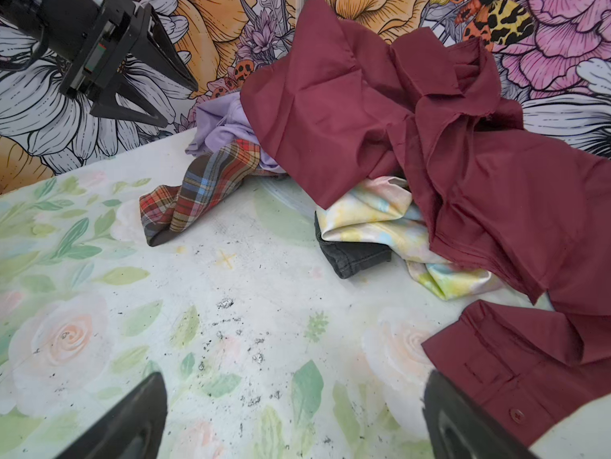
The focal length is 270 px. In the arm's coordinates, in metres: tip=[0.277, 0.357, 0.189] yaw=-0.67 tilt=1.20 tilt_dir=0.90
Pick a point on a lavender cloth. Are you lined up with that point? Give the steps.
Lavender cloth: pixel (231, 125)
Spot straight below the gripper: (289, 448)
Gap right in the picture ≈ -0.083 m
Gap up in the picture ≈ 0.324 m
Picture right, in the arm's axes = (cos(yaw), sin(yaw)) = (cos(-0.67), sin(-0.67)) = (0.784, -0.621)
Picture up, in the arm's axes = (-sin(yaw), cos(yaw)) = (0.621, 0.784)
Move = gap right * picture right + gap up * picture up = -0.083 * (0.784, -0.621) + 0.324 * (0.621, 0.784) = (0.136, 0.306) m
Target = tip + move = (0.277, 0.357) + (0.136, 0.306) = (0.413, 0.663) m
Distance to move = sqrt(0.136^2 + 0.306^2) = 0.335 m
Lined up (within 0.02 m)? 0.335 >= 0.02, so no
